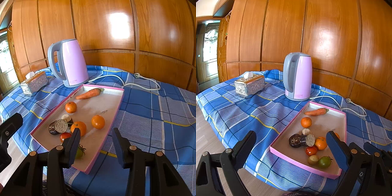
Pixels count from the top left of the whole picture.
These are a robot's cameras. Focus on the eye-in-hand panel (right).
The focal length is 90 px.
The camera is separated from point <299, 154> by 9 in.
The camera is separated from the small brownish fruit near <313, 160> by 7 in.
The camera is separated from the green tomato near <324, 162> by 7 in.
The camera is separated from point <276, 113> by 14 in.
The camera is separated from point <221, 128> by 10 in.
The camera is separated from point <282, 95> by 21 in.
